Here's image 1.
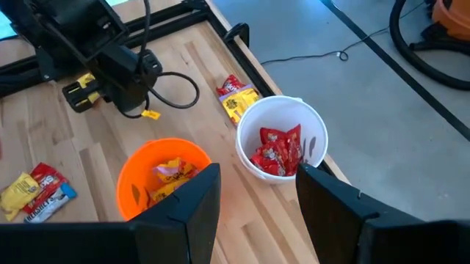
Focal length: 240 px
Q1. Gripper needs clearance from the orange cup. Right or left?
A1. Right.

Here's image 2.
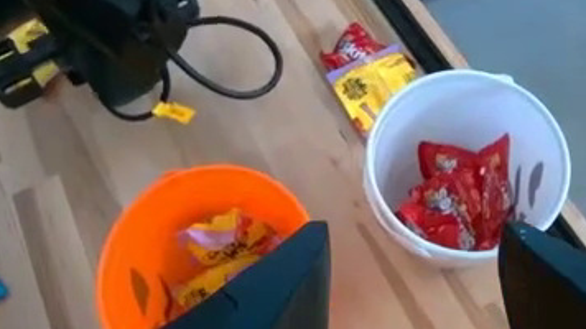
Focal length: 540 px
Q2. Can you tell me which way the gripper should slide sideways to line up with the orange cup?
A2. Left.

